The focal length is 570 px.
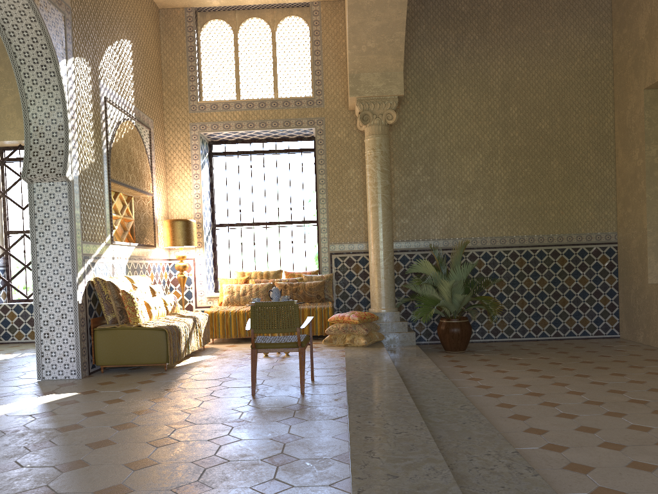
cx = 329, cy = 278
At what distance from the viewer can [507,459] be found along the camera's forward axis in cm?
521

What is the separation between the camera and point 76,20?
9295 millimetres

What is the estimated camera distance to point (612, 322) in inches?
540

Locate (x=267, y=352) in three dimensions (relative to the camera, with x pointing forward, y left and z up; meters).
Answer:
(7.61, 0.82, -0.98)

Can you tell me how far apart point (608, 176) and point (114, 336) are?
1159cm

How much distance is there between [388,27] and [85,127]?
21.1 feet

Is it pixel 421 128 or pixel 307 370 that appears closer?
pixel 307 370

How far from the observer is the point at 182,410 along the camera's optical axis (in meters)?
6.72

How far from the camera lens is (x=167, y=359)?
9.32 meters

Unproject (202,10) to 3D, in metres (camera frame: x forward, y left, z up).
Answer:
(13.93, 3.11, 6.56)

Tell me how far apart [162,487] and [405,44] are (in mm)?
12168

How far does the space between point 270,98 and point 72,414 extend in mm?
9326

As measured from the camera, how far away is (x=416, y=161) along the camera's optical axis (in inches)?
540

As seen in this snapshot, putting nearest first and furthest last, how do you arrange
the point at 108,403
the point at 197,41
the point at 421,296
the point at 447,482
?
the point at 447,482 < the point at 108,403 < the point at 421,296 < the point at 197,41

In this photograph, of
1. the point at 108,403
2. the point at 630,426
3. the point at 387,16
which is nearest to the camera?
the point at 630,426

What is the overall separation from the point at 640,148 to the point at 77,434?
12342mm

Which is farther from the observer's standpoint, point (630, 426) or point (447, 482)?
point (630, 426)

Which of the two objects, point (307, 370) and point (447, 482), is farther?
point (307, 370)

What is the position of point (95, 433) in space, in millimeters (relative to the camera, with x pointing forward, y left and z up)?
(5873, 2411, -1599)

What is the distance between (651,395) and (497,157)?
23.8 ft

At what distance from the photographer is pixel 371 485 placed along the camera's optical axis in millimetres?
4245

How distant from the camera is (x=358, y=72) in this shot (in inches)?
495

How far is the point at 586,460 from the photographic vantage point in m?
5.61
